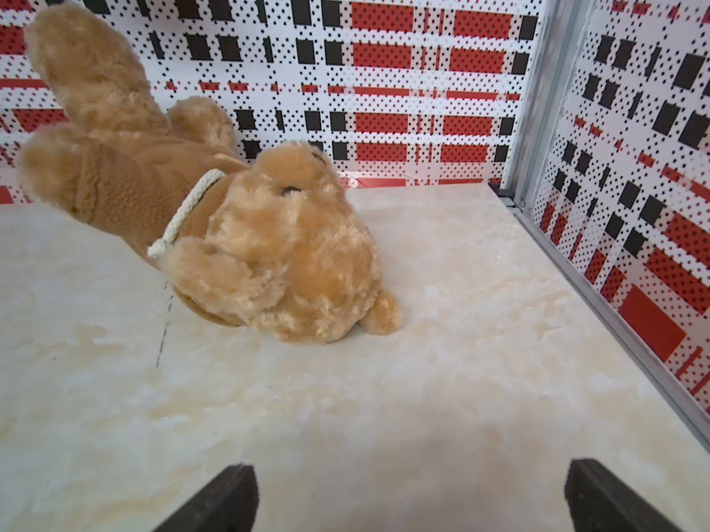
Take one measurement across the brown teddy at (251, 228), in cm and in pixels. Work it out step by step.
Real size ≈ 28.1 cm
Edge pixels: (69, 118), (401, 318)
Size in pixels = √((401 − 69)² + (318 − 118)²) = 388 px
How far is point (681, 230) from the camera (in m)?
0.294
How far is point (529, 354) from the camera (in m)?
0.279
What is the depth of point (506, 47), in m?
0.413
